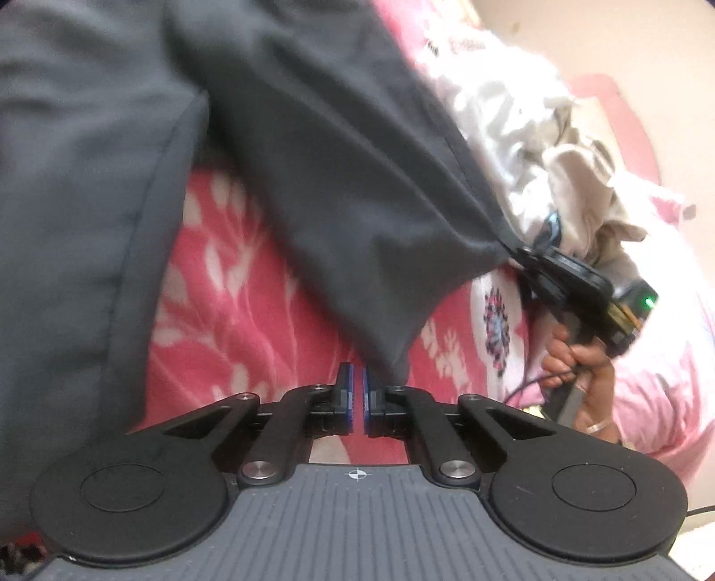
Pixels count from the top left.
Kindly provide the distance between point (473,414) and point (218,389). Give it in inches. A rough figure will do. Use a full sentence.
Point (218,389) lies at a distance from point (473,414) of about 4 inches.
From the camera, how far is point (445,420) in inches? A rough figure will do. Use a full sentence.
Point (445,420) has a depth from the camera of 3 inches.
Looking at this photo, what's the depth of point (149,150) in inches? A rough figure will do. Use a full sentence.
In camera coordinates, point (149,150) has a depth of 4 inches.
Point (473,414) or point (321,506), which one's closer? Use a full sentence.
Measured from the camera, the closer of point (321,506) and point (473,414) is point (321,506).
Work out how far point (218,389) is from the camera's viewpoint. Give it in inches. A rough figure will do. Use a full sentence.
Looking through the camera, point (218,389) is about 5 inches away.
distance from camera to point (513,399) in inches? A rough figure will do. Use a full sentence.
In camera coordinates, point (513,399) has a depth of 17 inches.
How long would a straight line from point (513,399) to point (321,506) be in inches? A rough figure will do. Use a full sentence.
Point (321,506) lies at a distance from point (513,399) of about 19 inches.
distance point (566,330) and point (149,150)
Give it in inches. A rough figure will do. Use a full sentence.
Between point (566,330) and point (149,150), the distance is 14 inches.
